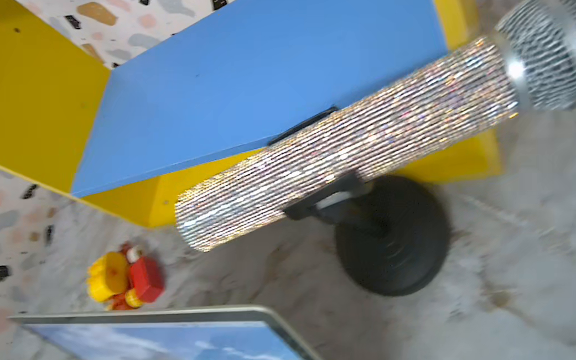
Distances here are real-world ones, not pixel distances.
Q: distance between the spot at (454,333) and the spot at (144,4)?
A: I'd say 0.606 m.
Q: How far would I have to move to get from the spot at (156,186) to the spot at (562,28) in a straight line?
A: Somewhere around 0.575 m.
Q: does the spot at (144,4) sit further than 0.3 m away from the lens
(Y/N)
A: Y
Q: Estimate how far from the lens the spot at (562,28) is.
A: Maybe 0.149 m.
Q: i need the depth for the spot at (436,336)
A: 0.324 m, roughly.
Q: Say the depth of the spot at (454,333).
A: Somewhere near 0.318 m.
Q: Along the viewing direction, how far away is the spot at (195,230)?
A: 0.223 m.
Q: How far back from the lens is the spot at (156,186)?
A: It's roughly 0.617 m from the lens.
